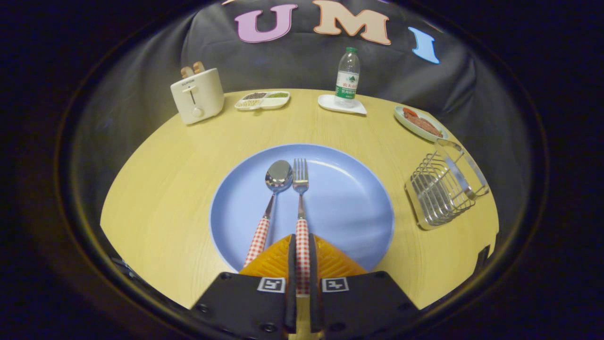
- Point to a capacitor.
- I can't answer that: there isn't a capacitor in the photo.
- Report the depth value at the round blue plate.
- roughly 0.187 metres
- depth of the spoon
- roughly 0.203 metres
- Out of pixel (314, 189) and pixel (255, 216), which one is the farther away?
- pixel (314, 189)
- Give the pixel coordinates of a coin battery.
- The camera can't see the coin battery from here.
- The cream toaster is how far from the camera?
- roughly 0.266 metres
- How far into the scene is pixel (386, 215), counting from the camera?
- roughly 0.160 metres
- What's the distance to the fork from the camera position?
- roughly 0.204 metres
